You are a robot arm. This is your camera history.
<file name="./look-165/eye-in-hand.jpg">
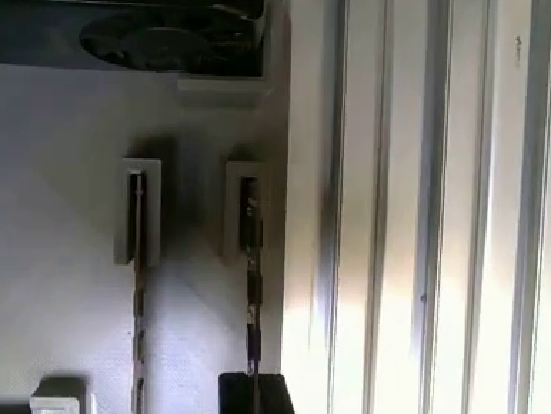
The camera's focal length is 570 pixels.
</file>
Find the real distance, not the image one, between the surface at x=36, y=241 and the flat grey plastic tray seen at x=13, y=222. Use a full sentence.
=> The Euclidean distance from the surface at x=36, y=241 to the flat grey plastic tray seen at x=13, y=222 measures 1.0cm.
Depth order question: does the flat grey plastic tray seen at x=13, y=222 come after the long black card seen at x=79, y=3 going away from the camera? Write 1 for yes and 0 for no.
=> 1
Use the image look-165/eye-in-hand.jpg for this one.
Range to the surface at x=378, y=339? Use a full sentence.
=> The surface at x=378, y=339 is at a depth of 22.1cm.
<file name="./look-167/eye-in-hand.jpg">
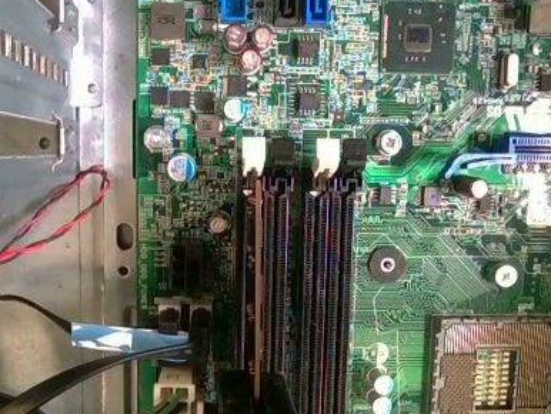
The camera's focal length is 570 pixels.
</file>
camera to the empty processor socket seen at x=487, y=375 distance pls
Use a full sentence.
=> The distance between the lens and the empty processor socket seen at x=487, y=375 is 19.4cm.
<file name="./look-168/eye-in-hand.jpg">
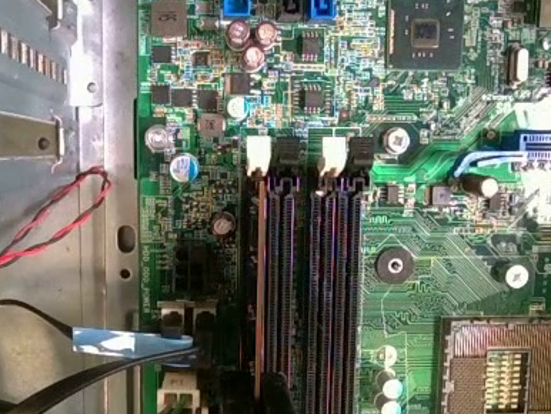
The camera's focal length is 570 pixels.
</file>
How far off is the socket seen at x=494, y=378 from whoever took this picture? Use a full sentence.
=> The socket seen at x=494, y=378 is at a depth of 19.0cm.
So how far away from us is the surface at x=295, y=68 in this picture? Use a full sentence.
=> Along the camera's viewing axis, the surface at x=295, y=68 is 17.1cm out.
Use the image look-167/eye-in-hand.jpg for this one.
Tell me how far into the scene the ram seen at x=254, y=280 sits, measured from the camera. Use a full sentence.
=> The distance from the camera to the ram seen at x=254, y=280 is 16.9cm.
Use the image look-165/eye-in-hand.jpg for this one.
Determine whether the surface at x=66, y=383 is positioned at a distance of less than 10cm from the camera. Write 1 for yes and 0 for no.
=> 0
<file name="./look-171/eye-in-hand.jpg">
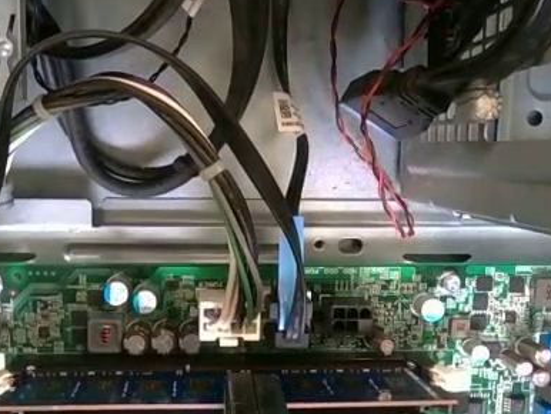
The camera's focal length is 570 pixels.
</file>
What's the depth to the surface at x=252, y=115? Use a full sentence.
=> In this image, the depth of the surface at x=252, y=115 is roughly 19.7cm.
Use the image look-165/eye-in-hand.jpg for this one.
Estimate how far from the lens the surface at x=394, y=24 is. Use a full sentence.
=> The depth of the surface at x=394, y=24 is 21.5cm.
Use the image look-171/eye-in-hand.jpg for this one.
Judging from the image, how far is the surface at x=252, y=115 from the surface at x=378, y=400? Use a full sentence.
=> The direct distance between the surface at x=252, y=115 and the surface at x=378, y=400 works out to 10.1cm.
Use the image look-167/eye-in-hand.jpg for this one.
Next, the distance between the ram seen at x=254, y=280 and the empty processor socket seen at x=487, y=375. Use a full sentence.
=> The estimated distance from the empty processor socket seen at x=487, y=375 to the ram seen at x=254, y=280 is 8.7cm.
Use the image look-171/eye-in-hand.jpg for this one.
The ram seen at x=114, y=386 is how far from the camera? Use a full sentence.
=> The distance between the lens and the ram seen at x=114, y=386 is 16.8cm.
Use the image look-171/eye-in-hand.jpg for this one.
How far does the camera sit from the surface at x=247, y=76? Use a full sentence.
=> Along the camera's viewing axis, the surface at x=247, y=76 is 15.7cm out.
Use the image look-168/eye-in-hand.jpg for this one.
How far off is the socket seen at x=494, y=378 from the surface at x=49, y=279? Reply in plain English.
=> Straight-line distance, the surface at x=49, y=279 to the socket seen at x=494, y=378: 14.9cm.
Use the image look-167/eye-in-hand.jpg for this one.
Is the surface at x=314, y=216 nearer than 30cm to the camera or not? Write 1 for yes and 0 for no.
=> 1
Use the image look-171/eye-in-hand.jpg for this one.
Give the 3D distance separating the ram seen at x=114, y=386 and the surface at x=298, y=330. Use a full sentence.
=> From the ram seen at x=114, y=386 to the surface at x=298, y=330 it is 5.9cm.
